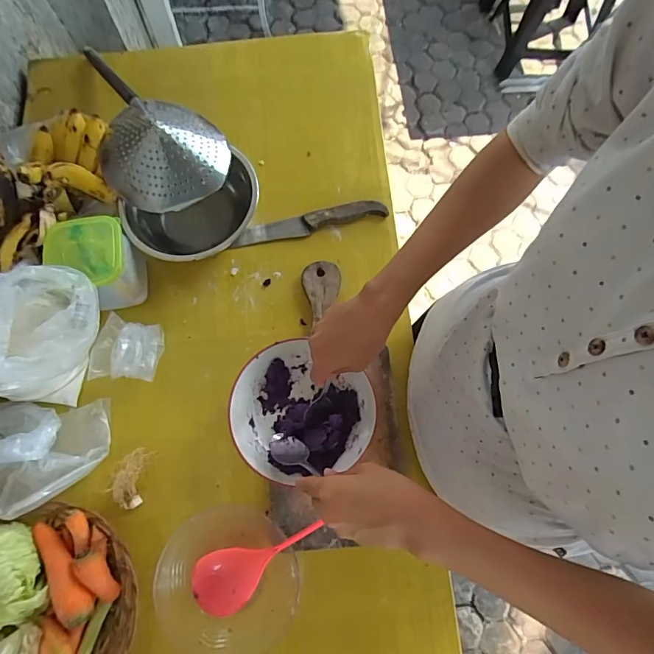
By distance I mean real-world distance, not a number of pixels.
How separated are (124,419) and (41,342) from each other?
6.09 inches

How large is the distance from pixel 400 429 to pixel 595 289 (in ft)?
1.17

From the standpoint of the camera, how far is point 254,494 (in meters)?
0.56

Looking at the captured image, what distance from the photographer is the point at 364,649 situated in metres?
0.51

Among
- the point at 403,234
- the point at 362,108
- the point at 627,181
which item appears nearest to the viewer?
the point at 627,181

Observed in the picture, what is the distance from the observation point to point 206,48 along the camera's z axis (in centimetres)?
74.3

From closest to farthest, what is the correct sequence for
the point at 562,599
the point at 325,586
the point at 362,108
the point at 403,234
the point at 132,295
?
the point at 562,599 < the point at 325,586 < the point at 132,295 < the point at 362,108 < the point at 403,234

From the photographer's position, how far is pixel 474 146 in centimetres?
160.7

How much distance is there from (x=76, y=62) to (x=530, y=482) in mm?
946

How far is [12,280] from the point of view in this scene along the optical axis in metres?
0.47

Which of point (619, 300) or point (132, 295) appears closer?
point (619, 300)

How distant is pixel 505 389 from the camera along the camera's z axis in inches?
13.25

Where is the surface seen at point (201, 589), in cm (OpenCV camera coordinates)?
(-14.6, 30.6, 50.8)

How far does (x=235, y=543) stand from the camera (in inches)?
20.07

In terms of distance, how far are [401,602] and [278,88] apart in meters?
0.78

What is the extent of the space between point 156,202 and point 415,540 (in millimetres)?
515

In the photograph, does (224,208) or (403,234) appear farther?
(403,234)

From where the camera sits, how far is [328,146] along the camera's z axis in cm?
70.8

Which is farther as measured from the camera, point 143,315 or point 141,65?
point 141,65

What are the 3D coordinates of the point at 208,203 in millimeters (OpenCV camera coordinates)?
(-168, -175, 618)

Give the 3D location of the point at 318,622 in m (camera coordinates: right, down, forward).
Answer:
(-0.010, 0.350, 0.516)

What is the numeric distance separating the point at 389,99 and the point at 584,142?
1520 mm

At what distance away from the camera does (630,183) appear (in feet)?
0.75
